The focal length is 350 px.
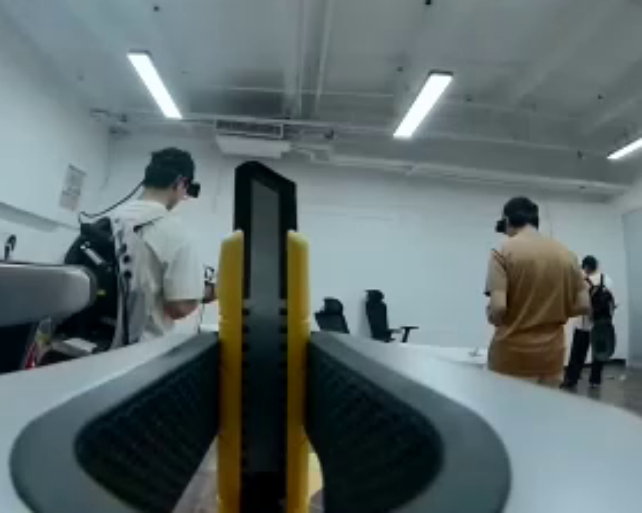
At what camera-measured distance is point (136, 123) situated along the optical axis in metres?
3.833

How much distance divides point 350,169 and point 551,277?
311.0 centimetres

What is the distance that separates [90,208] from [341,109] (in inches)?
140.84

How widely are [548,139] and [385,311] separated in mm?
3120

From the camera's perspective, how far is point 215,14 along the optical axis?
2364 mm

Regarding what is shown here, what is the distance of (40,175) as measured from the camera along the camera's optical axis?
2.936 m

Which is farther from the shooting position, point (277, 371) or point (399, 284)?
point (399, 284)

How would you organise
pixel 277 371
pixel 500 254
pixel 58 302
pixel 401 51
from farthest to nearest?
pixel 401 51 > pixel 500 254 > pixel 58 302 > pixel 277 371

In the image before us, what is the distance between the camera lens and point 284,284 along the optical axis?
11.3cm

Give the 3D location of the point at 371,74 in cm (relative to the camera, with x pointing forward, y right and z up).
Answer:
(347.6, 61.0, 196.5)

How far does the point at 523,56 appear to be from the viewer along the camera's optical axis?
118.44 inches

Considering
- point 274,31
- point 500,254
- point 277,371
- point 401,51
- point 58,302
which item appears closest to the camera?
point 277,371

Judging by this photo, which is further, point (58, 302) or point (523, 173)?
point (523, 173)

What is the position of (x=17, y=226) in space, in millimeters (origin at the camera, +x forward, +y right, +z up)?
(2836, -3138, 143)

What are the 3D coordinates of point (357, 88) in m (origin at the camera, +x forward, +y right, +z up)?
(3.739, 0.475, 1.930)

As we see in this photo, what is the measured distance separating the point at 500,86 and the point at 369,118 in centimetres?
163.7

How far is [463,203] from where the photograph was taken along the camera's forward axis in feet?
14.165

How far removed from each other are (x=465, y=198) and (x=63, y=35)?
16.389 feet

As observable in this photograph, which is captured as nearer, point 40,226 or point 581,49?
point 581,49

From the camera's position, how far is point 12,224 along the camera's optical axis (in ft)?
9.053

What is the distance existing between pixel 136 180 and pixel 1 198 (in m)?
1.856

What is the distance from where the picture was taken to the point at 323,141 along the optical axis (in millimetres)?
3768

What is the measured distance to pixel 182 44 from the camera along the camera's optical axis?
2.718 metres
